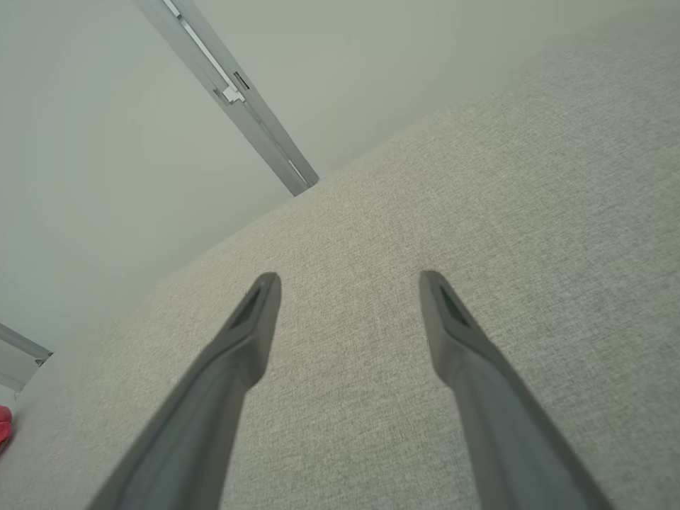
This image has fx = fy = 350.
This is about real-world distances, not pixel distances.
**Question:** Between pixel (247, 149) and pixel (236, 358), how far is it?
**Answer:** Just about 69.5 cm.

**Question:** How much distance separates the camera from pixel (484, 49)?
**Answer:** 62.2 cm, roughly.

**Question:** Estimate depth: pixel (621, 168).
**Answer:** Around 20.5 cm.

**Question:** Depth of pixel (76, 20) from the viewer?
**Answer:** Roughly 55.7 cm from the viewpoint.

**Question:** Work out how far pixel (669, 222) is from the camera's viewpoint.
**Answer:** I'd say 16.9 cm.

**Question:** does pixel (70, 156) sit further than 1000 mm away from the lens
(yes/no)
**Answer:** No

